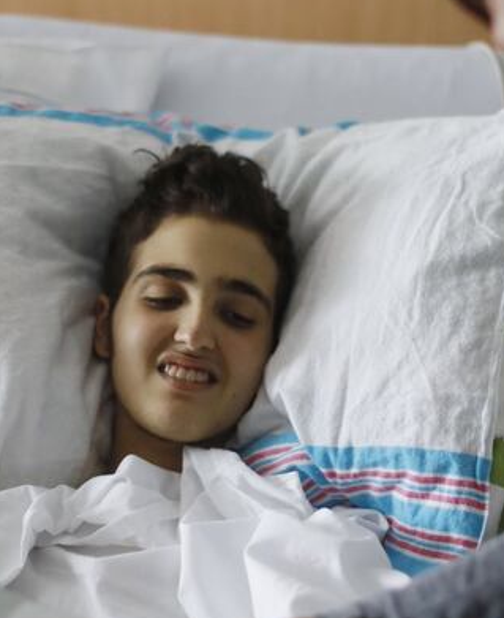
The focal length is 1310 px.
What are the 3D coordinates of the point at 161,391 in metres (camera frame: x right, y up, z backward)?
(-0.10, -0.09, -1.39)

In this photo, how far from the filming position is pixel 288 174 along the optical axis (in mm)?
1600

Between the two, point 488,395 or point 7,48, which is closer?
point 488,395

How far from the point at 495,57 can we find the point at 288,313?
2.05 feet

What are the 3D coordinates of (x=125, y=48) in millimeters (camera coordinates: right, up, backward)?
(-177, 365, -1846)

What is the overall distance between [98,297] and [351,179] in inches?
12.8

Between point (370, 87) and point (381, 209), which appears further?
point (370, 87)

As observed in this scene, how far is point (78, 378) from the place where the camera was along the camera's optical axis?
4.71ft

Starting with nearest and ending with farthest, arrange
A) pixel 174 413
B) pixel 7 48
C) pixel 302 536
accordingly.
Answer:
pixel 302 536 → pixel 174 413 → pixel 7 48

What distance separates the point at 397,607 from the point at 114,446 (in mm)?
639

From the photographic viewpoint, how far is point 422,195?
1.38 meters

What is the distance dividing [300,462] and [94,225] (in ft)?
1.41

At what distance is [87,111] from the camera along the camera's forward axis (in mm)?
1654

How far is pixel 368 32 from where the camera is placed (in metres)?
2.30

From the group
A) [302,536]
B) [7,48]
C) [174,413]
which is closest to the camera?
[302,536]

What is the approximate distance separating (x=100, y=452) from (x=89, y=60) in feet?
2.01

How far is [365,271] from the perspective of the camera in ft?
4.51

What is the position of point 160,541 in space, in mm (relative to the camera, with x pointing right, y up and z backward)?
(-90, -229, -1278)

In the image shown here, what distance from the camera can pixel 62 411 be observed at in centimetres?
140

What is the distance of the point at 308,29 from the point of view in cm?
232

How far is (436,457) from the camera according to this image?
4.04ft

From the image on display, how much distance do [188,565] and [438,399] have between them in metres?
0.29
